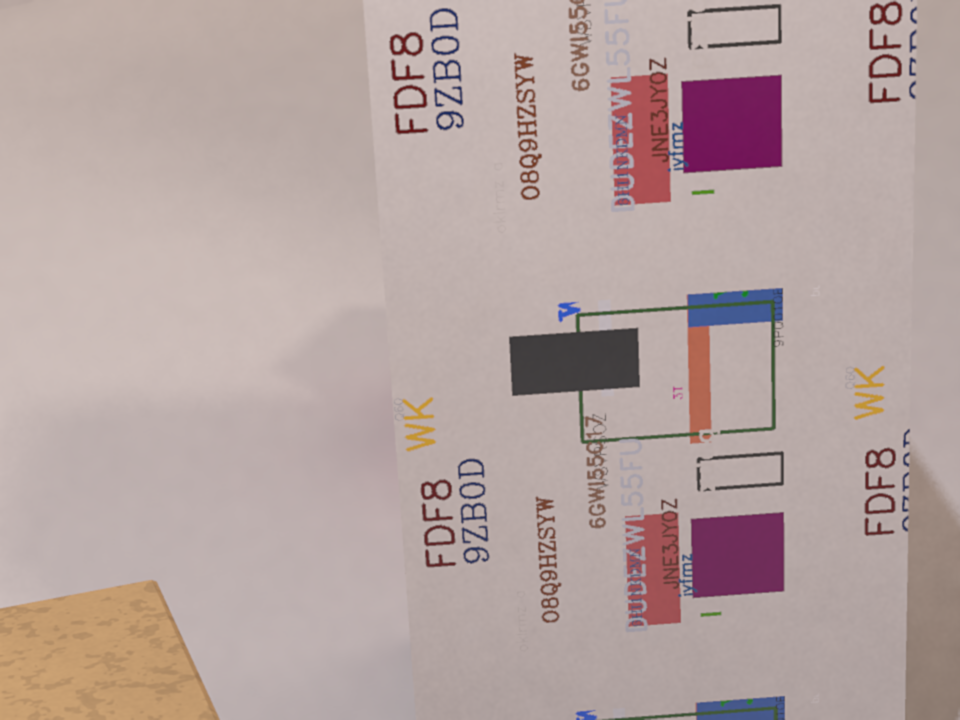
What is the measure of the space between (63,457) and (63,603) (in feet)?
0.507

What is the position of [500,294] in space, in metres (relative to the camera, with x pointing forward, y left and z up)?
(0.239, -0.002, 0.008)

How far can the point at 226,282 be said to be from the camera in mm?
529

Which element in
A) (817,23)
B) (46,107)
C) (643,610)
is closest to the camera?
(817,23)

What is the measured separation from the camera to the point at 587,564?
0.824 feet

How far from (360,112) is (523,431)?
48.7 centimetres

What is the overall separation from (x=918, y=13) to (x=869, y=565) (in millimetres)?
630

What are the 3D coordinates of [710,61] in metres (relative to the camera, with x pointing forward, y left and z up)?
(0.231, -0.026, 0.034)

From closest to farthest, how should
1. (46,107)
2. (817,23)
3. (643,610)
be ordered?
(817,23) → (643,610) → (46,107)

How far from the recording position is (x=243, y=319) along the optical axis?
0.498m

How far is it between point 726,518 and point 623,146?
0.162 ft

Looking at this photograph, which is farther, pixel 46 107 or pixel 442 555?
pixel 46 107

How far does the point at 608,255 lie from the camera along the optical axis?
0.781 feet

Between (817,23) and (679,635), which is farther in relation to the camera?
(679,635)

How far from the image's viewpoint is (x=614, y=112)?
0.233m

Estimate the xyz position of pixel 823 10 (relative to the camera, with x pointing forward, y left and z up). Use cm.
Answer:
(23.0, -3.9, 4.0)

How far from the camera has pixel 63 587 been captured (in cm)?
35.7

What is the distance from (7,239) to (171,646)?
0.351 m

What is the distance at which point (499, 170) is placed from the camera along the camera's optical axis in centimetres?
23.4

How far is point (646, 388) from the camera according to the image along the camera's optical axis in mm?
244

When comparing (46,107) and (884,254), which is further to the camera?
(46,107)

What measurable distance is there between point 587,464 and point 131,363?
244 mm

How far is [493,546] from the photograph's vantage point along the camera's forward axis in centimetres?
25.0
